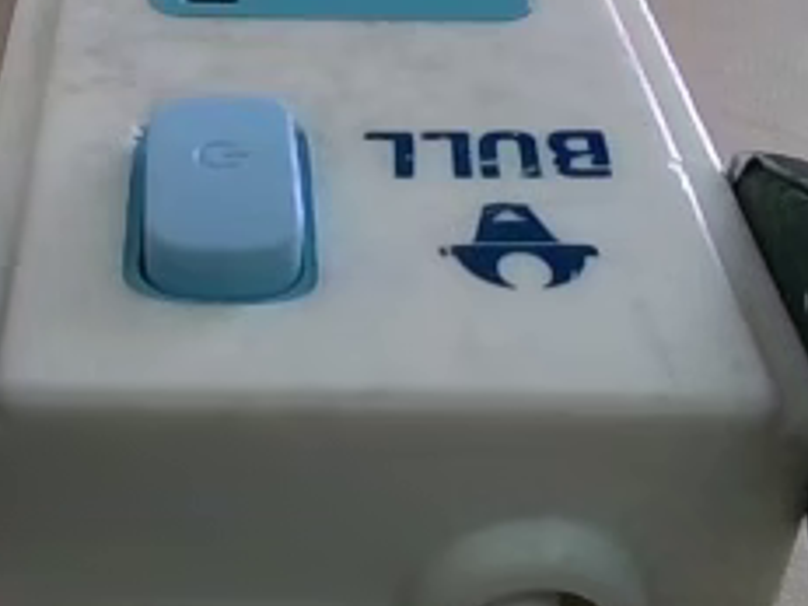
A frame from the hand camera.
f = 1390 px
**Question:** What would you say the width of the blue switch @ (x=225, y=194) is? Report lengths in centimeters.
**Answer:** about 1.1 cm

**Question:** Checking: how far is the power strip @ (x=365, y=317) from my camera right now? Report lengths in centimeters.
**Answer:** about 8.7 cm

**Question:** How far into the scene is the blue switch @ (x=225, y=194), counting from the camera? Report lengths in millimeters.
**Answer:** about 91 mm

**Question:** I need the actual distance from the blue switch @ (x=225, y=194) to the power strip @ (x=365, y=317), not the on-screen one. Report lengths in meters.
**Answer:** about 0.012 m

